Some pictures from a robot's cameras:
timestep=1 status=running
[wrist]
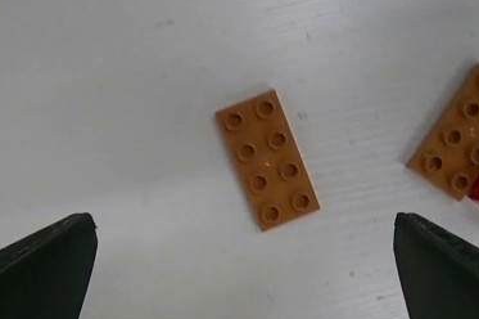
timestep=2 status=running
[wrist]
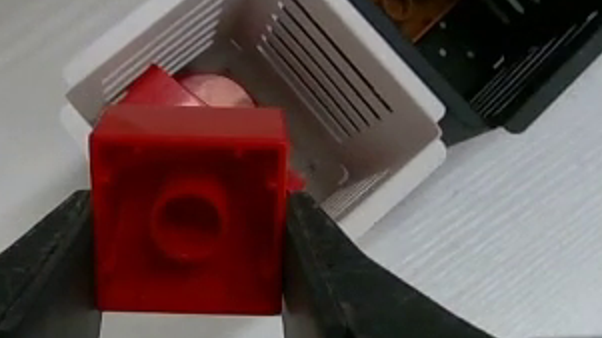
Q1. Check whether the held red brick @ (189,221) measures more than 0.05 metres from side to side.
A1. no

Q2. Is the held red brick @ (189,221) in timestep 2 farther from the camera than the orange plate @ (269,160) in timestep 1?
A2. no

